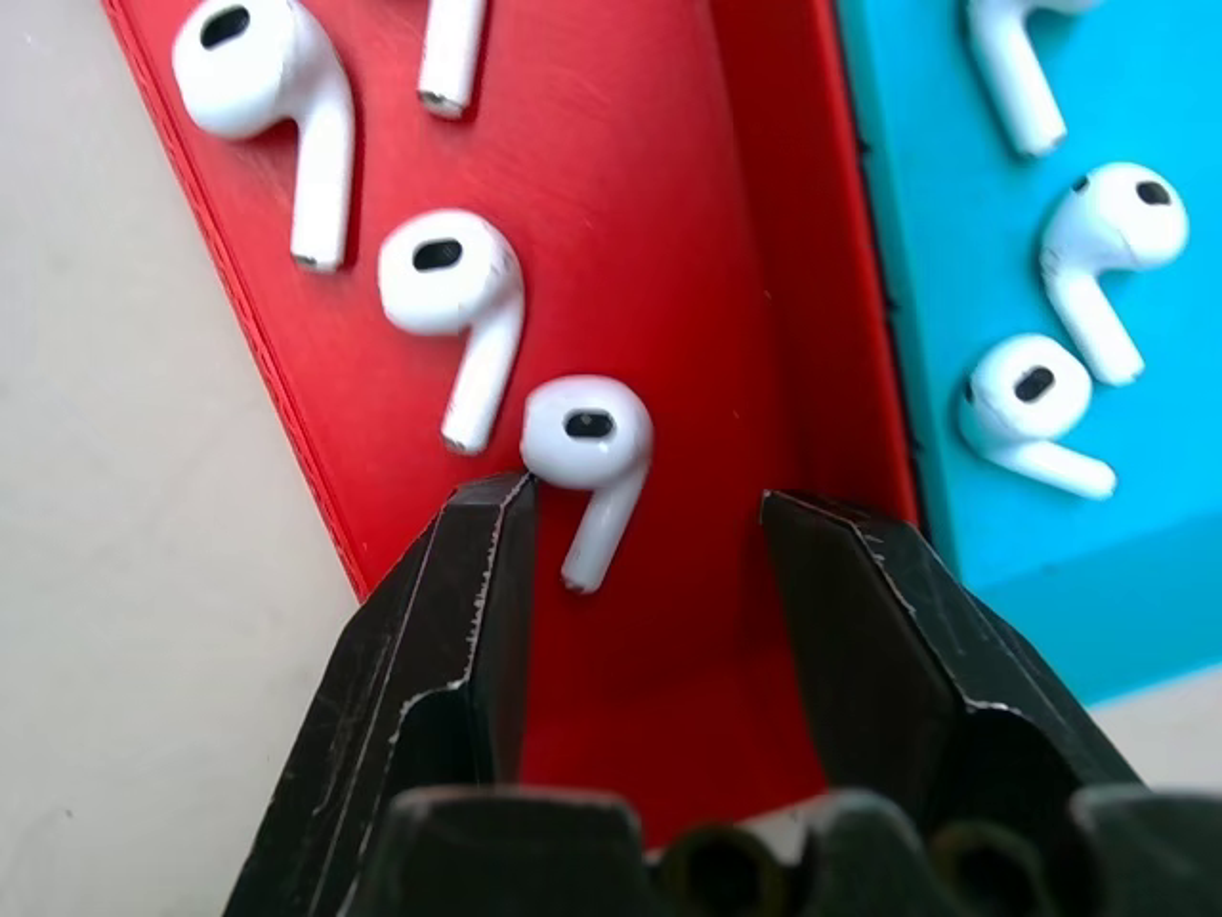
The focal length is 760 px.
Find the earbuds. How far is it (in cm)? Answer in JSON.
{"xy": [589, 449], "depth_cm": 9.4}
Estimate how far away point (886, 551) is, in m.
0.078
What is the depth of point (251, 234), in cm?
9.5
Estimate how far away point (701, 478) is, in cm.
10.7
